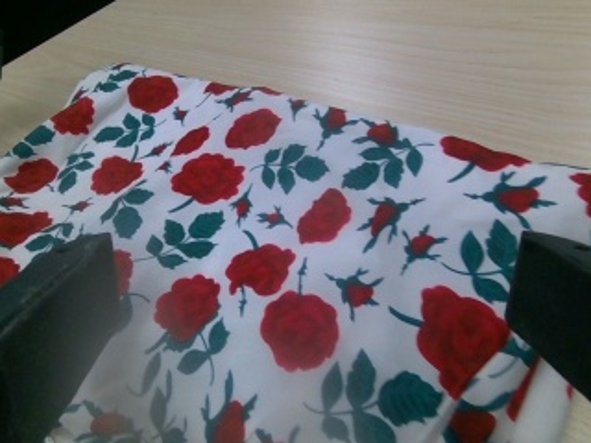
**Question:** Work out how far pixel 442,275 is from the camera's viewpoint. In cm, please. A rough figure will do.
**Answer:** 15 centimeters

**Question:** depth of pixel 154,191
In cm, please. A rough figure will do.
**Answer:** 22 centimeters

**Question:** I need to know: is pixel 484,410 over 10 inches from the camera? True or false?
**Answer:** false

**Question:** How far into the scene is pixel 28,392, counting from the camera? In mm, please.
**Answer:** 60 millimeters

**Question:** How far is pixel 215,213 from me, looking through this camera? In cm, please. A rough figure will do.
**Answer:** 21 centimeters

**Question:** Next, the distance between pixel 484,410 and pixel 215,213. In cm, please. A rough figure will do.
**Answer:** 15 centimeters

